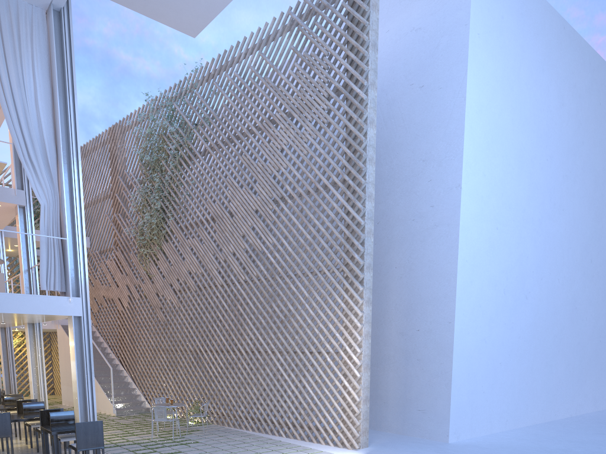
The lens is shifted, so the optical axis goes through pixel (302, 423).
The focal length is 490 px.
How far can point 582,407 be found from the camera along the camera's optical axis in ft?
23.4

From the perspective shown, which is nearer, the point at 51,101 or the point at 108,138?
the point at 51,101

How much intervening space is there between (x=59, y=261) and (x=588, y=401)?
23.5ft

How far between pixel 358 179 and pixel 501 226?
6.04 ft

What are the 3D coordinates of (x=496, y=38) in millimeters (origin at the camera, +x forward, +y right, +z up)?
(4672, 1854, 3687)

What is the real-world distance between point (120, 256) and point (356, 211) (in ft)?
14.2

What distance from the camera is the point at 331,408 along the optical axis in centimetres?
474

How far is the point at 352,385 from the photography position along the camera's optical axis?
4.61m

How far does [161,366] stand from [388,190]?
3.71m

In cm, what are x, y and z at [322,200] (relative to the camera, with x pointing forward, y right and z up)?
(461, 19, 211)

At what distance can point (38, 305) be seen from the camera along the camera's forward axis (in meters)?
4.18

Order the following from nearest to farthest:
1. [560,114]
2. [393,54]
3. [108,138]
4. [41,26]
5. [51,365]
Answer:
[41,26] → [393,54] → [560,114] → [108,138] → [51,365]

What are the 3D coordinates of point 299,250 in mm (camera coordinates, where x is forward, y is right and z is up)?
(4798, -38, 1699)

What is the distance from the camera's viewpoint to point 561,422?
250 inches

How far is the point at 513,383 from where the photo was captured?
571cm

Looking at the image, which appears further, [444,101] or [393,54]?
[393,54]

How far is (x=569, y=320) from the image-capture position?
6.50m

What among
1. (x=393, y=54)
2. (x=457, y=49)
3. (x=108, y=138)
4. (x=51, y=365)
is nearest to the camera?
(x=457, y=49)

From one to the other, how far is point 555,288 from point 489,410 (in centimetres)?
203

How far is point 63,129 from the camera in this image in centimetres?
420

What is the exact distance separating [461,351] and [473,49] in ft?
9.01

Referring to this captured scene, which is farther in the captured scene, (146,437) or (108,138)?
(108,138)

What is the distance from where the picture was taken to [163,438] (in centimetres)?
510
